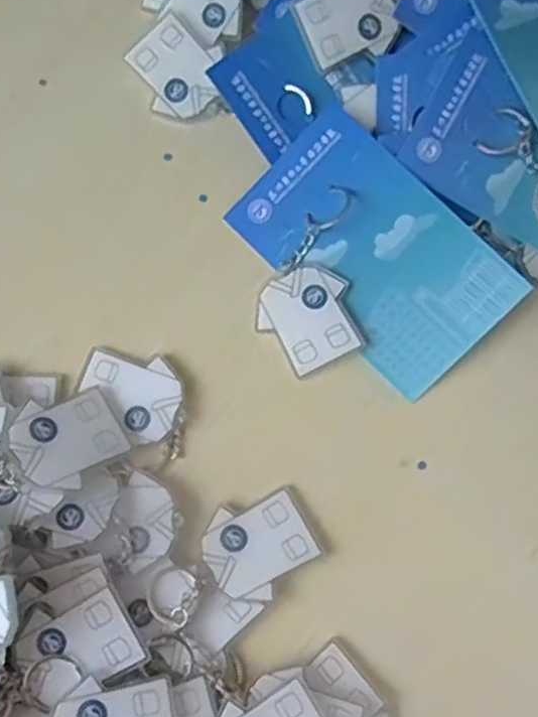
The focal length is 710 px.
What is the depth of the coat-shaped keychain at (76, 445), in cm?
32.6
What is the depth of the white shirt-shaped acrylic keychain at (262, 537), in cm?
32.8
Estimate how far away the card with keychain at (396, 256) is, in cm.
34.9
